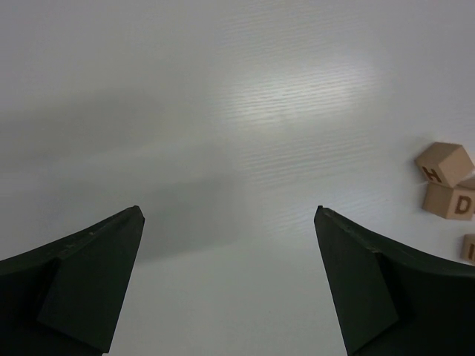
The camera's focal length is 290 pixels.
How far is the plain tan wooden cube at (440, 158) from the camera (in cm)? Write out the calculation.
Real size: about 4.2 cm
Edges: (430, 146), (460, 181)
Apparent size = sqrt((460 - 430)^2 + (181 - 146)^2) = 46 px
Distance = focal length * real size / apparent size = 290 * 4.2 / 46 = 26.5 cm
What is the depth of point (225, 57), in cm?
23.8
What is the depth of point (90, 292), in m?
0.10
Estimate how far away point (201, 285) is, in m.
0.28
